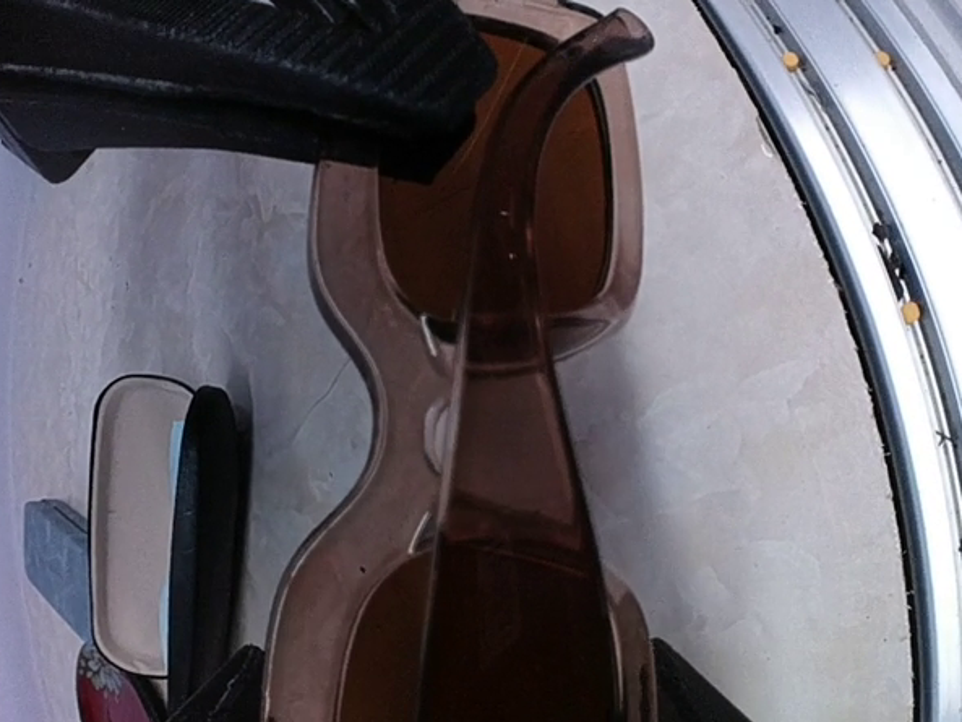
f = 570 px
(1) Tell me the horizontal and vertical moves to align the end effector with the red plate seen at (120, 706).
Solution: It needs 227 millimetres to the left and 250 millimetres down.
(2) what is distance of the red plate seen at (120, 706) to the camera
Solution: Around 315 millimetres.
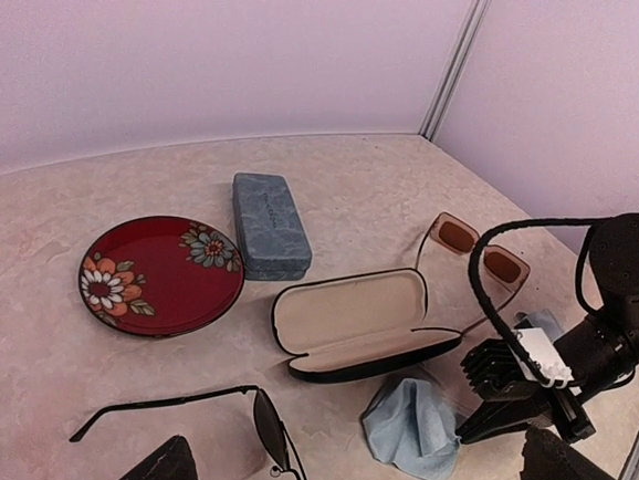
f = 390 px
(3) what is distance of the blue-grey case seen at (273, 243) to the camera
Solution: Around 378 millimetres.
